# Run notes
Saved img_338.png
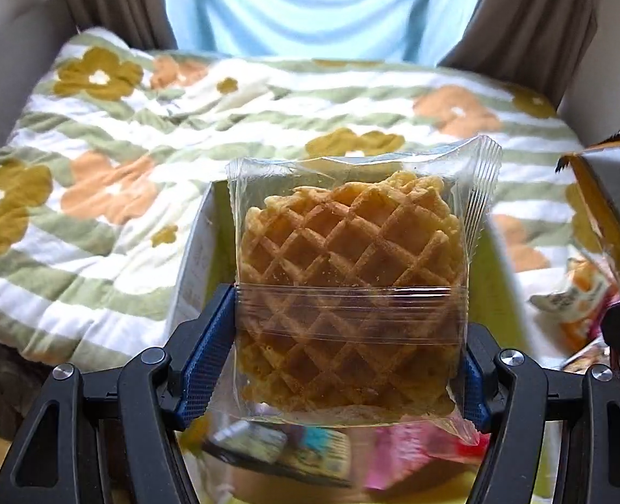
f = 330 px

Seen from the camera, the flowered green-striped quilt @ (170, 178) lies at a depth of 30.2 in.
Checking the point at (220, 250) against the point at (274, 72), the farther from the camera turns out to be the point at (274, 72).
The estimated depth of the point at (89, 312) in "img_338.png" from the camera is 21.4 in.
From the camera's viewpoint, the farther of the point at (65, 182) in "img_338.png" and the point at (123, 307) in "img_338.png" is the point at (65, 182) in "img_338.png".
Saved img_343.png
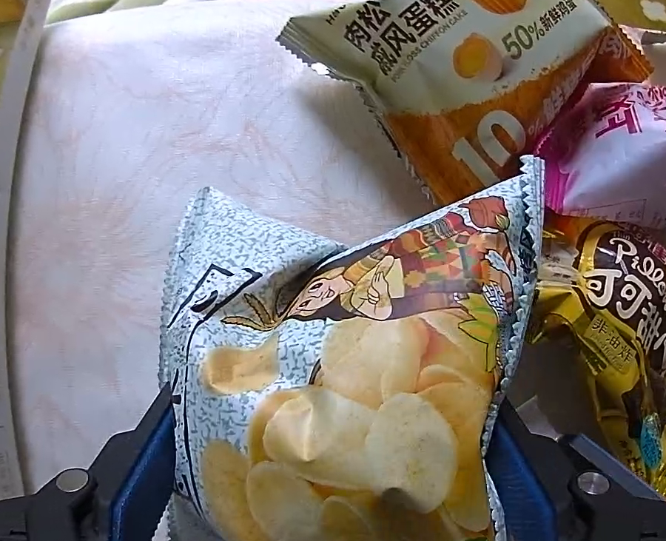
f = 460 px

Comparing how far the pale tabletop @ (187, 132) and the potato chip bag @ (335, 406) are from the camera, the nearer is the potato chip bag.
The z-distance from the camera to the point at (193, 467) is 3.6 in.
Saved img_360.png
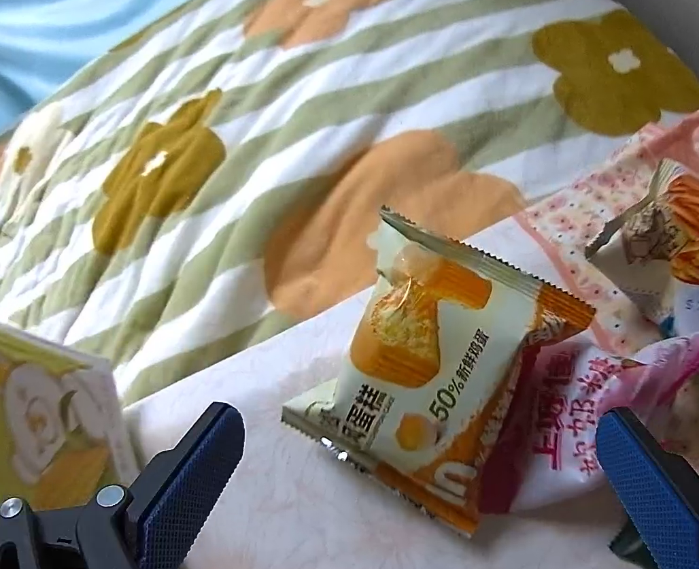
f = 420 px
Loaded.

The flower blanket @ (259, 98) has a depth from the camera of 24.6 in.
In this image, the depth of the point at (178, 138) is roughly 25.0 in.
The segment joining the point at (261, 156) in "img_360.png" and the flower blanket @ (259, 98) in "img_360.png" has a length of 5.1 in.
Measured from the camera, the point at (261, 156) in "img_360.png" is 22.6 in away.
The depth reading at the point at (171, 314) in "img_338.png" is 8.8 in.
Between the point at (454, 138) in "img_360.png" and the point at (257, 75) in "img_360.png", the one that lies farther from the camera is the point at (257, 75) in "img_360.png".
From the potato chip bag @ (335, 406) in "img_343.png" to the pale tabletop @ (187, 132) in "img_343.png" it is 5.4 in.
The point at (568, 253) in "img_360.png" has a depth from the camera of 9.0 in.
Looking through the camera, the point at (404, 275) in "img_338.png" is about 3.6 in away.
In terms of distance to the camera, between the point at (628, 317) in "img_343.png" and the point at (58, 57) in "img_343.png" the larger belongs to the point at (58, 57) in "img_343.png".
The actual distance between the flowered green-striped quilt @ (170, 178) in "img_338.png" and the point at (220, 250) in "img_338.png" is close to 21.7 in.
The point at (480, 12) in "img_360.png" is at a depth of 23.6 in.
